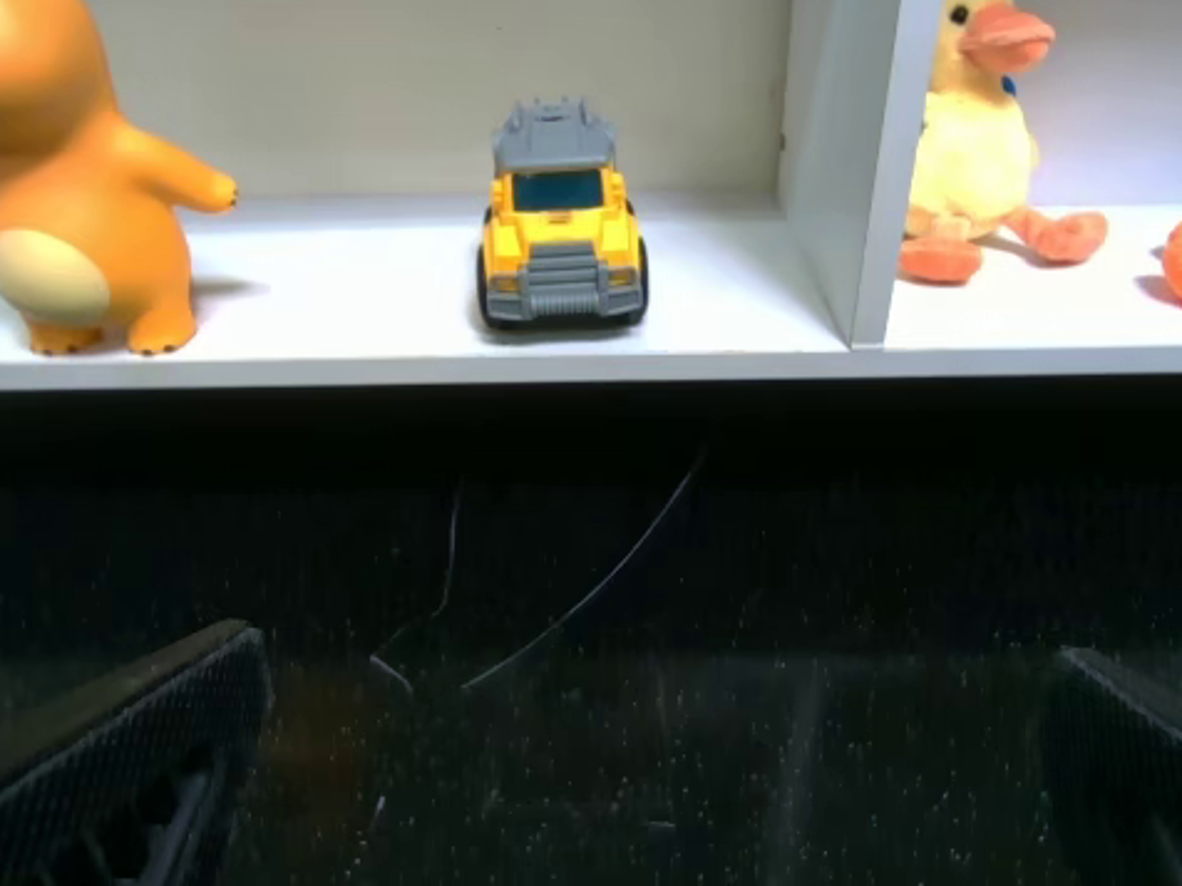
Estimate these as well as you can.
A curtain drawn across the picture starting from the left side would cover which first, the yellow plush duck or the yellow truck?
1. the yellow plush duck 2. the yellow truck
2
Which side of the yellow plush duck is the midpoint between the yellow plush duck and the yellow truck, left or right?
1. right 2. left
2
